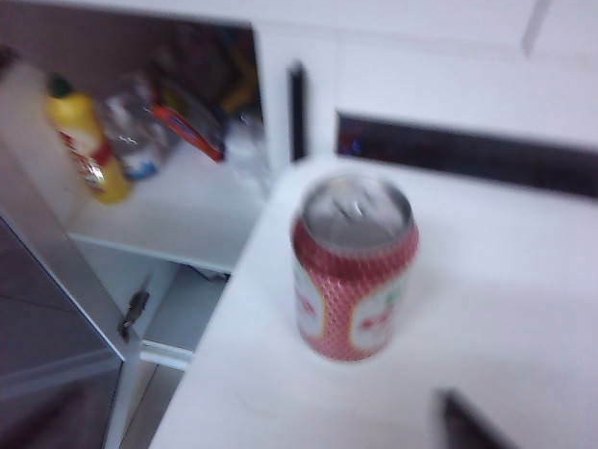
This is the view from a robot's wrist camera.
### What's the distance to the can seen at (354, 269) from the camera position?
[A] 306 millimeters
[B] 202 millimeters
[B]

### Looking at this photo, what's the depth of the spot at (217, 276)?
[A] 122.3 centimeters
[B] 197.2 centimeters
[A]

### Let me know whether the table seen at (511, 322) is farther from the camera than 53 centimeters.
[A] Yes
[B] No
[B]

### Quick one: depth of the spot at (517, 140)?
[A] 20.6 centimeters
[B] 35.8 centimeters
[B]

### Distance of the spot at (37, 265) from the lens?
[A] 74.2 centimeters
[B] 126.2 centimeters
[A]

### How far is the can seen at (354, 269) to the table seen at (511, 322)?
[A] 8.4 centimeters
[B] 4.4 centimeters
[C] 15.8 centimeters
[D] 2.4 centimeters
[C]

